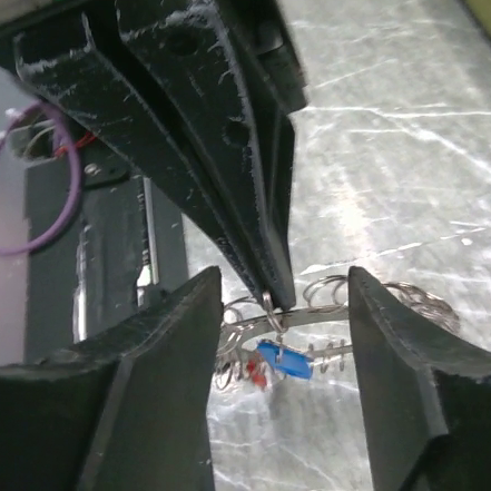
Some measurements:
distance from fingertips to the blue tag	66 mm.
